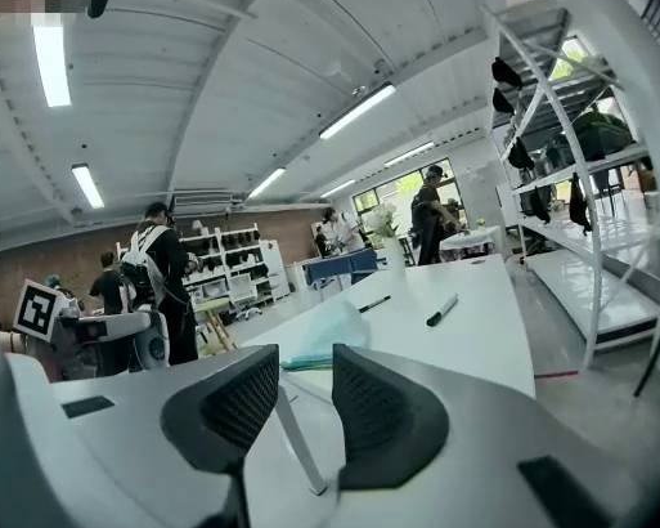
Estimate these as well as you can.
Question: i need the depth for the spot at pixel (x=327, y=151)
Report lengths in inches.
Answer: about 144.1 in

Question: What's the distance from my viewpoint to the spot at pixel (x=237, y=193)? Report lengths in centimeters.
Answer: about 408.2 cm

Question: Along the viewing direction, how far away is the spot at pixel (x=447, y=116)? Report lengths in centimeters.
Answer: about 306.3 cm

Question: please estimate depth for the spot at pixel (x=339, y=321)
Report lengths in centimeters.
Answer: about 43.6 cm

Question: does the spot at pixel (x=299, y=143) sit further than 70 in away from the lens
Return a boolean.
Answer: true

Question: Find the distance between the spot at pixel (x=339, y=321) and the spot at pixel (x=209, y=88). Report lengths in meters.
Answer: about 2.192 m

